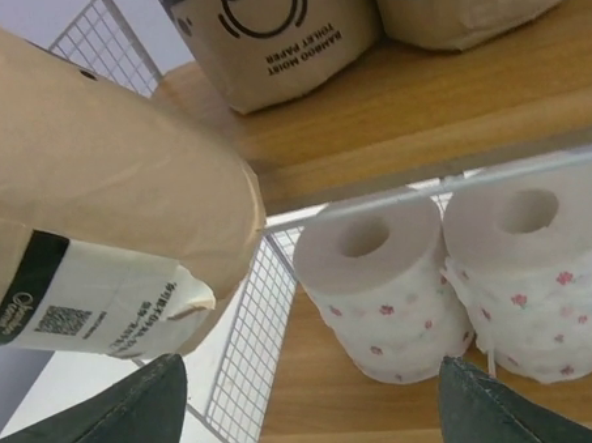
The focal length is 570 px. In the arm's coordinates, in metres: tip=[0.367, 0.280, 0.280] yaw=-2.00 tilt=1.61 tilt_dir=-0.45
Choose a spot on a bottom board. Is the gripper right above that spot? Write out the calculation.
Bottom board: pixel (344, 417)
Going straight down, the gripper lands: below the picture
Gap right in the picture ≈ -0.093 m
Gap up in the picture ≈ 0.150 m
Picture right, in the arm's axes = (cos(yaw), sin(yaw)) = (cos(-2.00), sin(-2.00)) = (-0.416, -0.909)
Picture up, in the arm's axes = (-sin(yaw), cos(yaw)) = (0.909, -0.416)
Move = gap right · picture right + gap up · picture up = -0.093 · (-0.416, -0.909) + 0.150 · (0.909, -0.416) = (0.175, 0.022) m
Goal = tip + move = (0.367, 0.280) + (0.175, 0.022) = (0.542, 0.302) m
Length of the move = √(0.175² + 0.022²) = 0.176 m
Lined up (within 0.02 m)? 0.176 ≥ 0.02, so no
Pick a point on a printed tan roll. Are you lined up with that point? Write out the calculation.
Printed tan roll: pixel (275, 37)
Going straight down, the gripper lands: below the picture
Gap right in the picture ≈ -0.014 m
Gap up in the picture ≈ 0.186 m
Picture right, in the arm's axes = (cos(yaw), sin(yaw)) = (cos(-2.00), sin(-2.00)) = (-0.416, -0.909)
Picture up, in the arm's axes = (-sin(yaw), cos(yaw)) = (0.909, -0.416)
Move = gap right · picture right + gap up · picture up = -0.014 · (-0.416, -0.909) + 0.186 · (0.909, -0.416) = (0.175, -0.065) m
Goal = tip + move = (0.367, 0.280) + (0.175, -0.065) = (0.542, 0.215) m
Length of the move = √(0.175² + (-0.065)²) = 0.187 m
Lined up (within 0.02 m)? 0.187 ≥ 0.02, so no
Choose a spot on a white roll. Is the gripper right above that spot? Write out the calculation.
White roll: pixel (536, 226)
Going straight down, the gripper lands: below the picture
Gap right in the picture ≈ 0.082 m
Gap up in the picture ≈ 0.184 m
Picture right, in the arm's axes = (cos(yaw), sin(yaw)) = (cos(-2.00), sin(-2.00)) = (-0.416, -0.909)
Picture up, in the arm's axes = (-sin(yaw), cos(yaw)) = (0.909, -0.416)
Move = gap right · picture right + gap up · picture up = 0.082 · (-0.416, -0.909) + 0.184 · (0.909, -0.416) = (0.133, -0.151) m
Goal = tip + move = (0.367, 0.280) + (0.133, -0.151) = (0.500, 0.129) m
Length of the move = √(0.133² + (-0.151)²) = 0.201 m
Lined up (within 0.02 m)? 0.201 ≥ 0.02, so no
